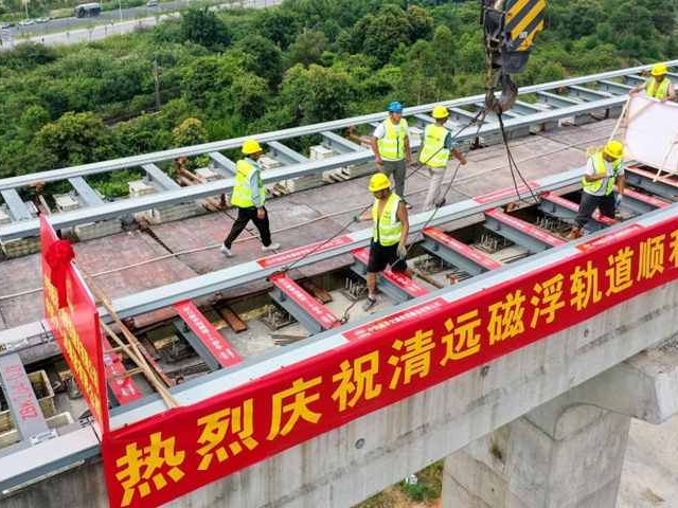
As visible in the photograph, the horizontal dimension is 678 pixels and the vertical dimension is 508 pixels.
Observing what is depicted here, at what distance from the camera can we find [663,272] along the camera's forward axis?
979 centimetres

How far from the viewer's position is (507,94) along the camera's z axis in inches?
363

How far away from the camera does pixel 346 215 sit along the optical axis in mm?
11543

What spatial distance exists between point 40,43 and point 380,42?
2525 cm

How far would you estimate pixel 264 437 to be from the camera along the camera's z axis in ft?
21.4

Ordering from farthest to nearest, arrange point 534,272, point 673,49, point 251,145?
point 673,49, point 251,145, point 534,272

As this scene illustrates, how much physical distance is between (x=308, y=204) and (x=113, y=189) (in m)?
20.6

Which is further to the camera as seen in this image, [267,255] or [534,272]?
[267,255]

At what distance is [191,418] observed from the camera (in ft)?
19.6

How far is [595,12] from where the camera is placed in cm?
5758

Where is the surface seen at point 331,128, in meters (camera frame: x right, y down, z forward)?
(-0.15, -2.37, 13.80)

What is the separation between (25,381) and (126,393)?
1003 mm

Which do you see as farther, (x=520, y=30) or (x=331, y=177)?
(x=331, y=177)

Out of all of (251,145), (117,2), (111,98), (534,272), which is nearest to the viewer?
(534,272)

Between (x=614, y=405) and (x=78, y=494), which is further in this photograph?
(x=614, y=405)

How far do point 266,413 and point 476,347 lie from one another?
2.63 m

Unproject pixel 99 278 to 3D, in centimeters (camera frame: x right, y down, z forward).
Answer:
(-307, 32, 947)

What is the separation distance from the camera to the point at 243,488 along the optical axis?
6867 millimetres

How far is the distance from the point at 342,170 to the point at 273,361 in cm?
686

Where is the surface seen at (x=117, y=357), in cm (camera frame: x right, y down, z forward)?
(-210, 98, 699)

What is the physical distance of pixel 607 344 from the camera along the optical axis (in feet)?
33.6

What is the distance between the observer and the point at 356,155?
12.8 metres

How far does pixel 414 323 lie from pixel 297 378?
1.35m
